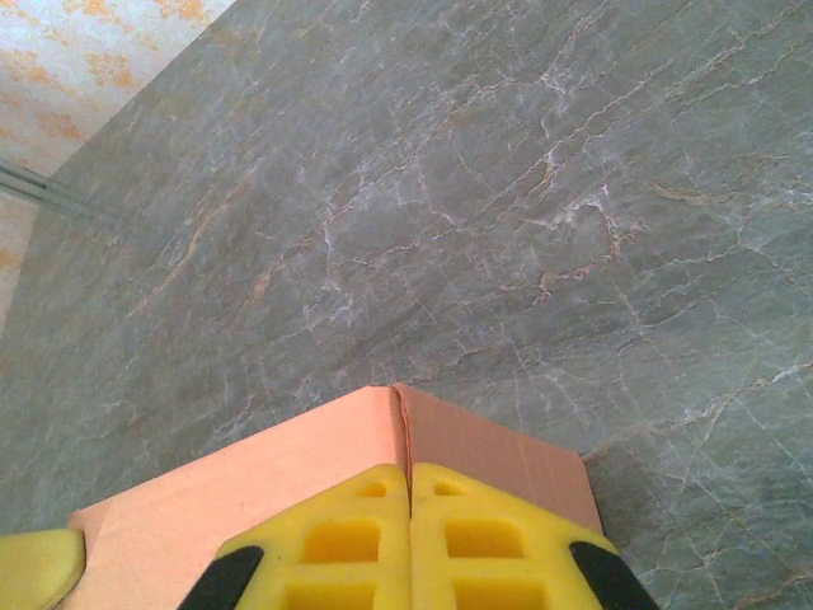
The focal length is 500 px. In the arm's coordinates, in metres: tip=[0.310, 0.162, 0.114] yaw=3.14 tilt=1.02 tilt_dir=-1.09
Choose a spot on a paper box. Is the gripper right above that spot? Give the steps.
Paper box: pixel (305, 458)
Going straight down, the gripper lands at: (552, 494)
Gap right in the image ~ -0.031 m
Gap up in the image ~ 0.008 m
Image right, in the arm's axes = (cos(yaw), sin(yaw)) = (cos(3.14), sin(3.14)) = (-1.000, 0.002)
Image up, in the arm's axes = (-sin(yaw), cos(yaw)) = (-0.002, -1.000)
Move = gap right * image right + gap up * image up = -0.031 * (-1.000, 0.002) + 0.008 * (-0.002, -1.000) = (0.031, -0.008) m
Goal = tip + move = (0.310, 0.162) + (0.031, -0.008) = (0.341, 0.154) m
Distance to move = sqrt(0.031**2 + (-0.008)**2) = 0.032 m
Lined up (within 0.02 m)? 0.032 >= 0.02, so no
